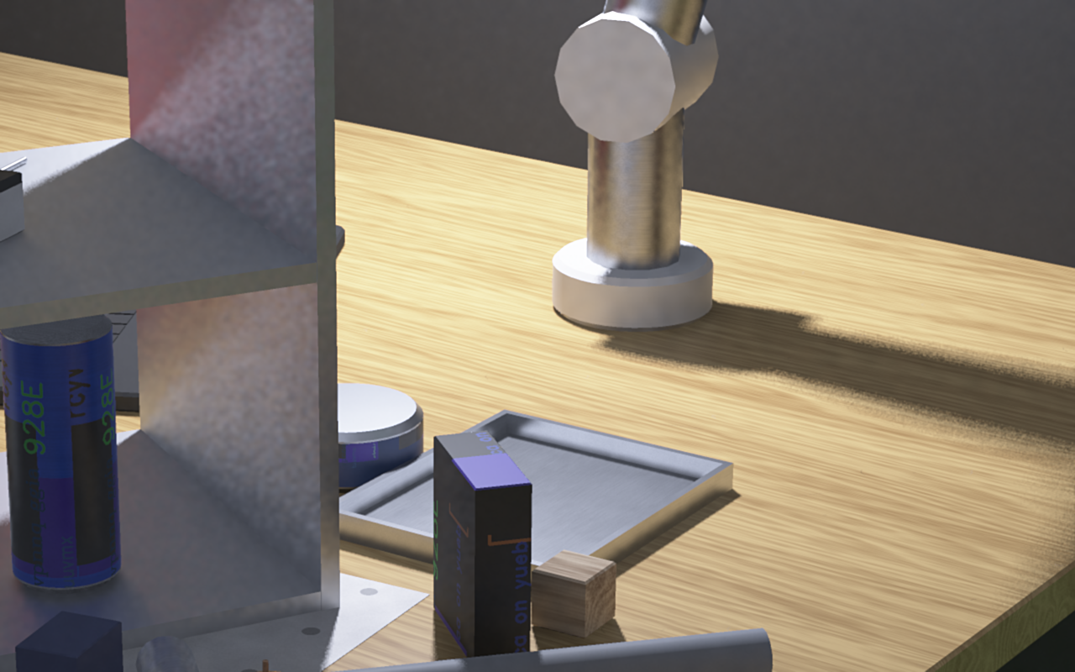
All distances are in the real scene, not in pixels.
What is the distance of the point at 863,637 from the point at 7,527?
44.1cm

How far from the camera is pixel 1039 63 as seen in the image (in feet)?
6.349

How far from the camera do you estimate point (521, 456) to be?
1611mm

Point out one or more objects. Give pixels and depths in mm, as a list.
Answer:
- box [481, 544]: 1341 mm

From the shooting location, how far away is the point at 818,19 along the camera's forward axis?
202.5cm

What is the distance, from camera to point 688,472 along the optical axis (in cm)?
158.6

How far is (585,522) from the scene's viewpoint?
152.2 centimetres

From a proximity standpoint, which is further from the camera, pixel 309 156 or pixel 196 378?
pixel 196 378

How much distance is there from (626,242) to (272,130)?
47.5 cm

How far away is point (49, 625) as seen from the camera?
1292mm

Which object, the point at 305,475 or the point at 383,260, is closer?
the point at 305,475

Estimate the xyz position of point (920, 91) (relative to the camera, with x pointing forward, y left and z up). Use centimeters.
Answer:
(199.3, -26.3, 16.8)

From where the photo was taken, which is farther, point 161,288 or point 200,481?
point 200,481

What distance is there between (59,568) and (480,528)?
0.709 ft

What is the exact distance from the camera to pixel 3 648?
1.353 metres

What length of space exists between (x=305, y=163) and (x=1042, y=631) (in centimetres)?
44.5

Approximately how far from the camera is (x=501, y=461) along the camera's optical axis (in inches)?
53.68

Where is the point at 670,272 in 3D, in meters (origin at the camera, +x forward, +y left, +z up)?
(1.826, -0.084, 0.040)
